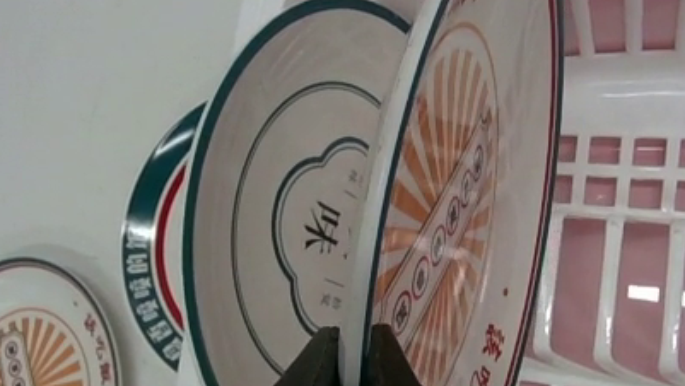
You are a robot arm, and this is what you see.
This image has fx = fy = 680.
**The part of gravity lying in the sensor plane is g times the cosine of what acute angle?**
62°

